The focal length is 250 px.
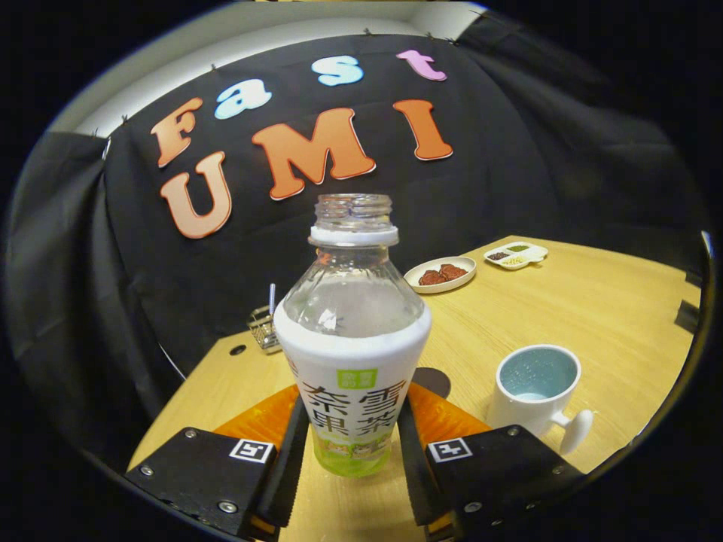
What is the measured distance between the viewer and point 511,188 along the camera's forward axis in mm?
799

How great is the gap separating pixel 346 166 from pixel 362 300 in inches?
28.52

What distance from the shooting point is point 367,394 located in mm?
80

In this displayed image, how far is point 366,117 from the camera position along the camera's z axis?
0.667 m

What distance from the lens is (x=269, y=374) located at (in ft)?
1.302

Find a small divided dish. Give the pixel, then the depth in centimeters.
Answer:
(516, 256), 55.7 centimeters

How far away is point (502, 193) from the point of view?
2.626 ft

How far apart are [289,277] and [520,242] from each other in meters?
0.739

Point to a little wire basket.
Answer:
(263,330)

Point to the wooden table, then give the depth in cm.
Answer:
(566,300), 32.7 cm

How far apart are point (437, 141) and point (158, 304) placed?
1.201 m

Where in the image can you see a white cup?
(536, 388)

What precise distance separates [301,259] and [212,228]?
31.9cm

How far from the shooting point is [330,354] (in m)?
0.071

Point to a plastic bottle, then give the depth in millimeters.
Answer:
(352, 353), 70 millimeters

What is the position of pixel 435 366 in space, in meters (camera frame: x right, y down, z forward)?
(0.108, 0.157, 0.319)

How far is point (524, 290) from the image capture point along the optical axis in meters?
0.416

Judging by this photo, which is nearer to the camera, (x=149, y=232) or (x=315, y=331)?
(x=315, y=331)

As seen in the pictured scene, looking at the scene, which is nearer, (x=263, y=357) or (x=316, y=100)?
(x=263, y=357)

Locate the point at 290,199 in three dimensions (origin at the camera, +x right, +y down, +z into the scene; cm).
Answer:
(-21.1, -24.6, 69.0)

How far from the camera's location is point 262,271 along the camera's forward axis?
0.723m
